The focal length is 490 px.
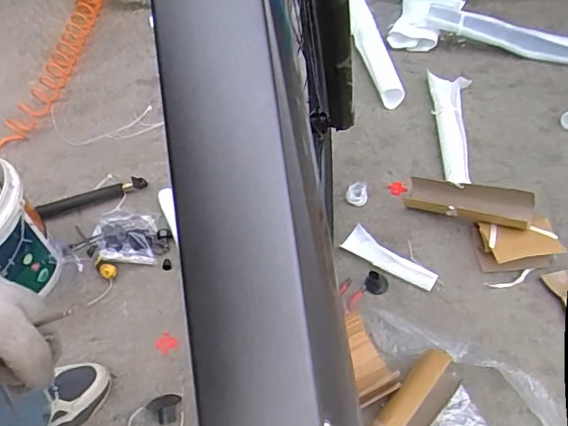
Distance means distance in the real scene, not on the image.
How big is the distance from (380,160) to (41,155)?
89.2 centimetres

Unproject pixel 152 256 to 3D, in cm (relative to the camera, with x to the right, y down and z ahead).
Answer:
(-28.4, 9.3, 106.3)

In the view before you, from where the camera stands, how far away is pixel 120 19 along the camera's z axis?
1.65 metres

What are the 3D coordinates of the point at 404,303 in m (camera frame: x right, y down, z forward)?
(0.236, 0.178, 0.963)

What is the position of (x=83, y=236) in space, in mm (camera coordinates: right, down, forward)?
(-462, 55, 1134)

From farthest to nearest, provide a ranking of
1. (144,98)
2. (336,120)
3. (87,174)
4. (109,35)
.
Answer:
1. (109,35)
2. (144,98)
3. (87,174)
4. (336,120)

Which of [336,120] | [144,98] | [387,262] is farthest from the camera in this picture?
[144,98]

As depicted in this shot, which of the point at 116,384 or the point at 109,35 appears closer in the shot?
the point at 116,384

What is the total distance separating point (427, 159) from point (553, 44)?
0.54 meters

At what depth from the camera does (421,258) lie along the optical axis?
1023 mm

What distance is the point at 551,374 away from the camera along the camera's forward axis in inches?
33.84

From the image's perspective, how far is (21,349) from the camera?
386 millimetres

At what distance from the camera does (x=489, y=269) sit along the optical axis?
3.224 ft

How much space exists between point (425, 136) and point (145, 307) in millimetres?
769

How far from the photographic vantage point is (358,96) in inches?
51.97

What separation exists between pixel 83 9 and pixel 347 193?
46.14 inches

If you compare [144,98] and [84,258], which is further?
[144,98]

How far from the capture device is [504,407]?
0.83m

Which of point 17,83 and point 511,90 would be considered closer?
point 511,90

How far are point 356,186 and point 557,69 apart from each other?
27.35 inches

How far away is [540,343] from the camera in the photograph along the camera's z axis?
2.937ft

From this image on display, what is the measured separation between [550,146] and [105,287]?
1081mm

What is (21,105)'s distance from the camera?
1.40m
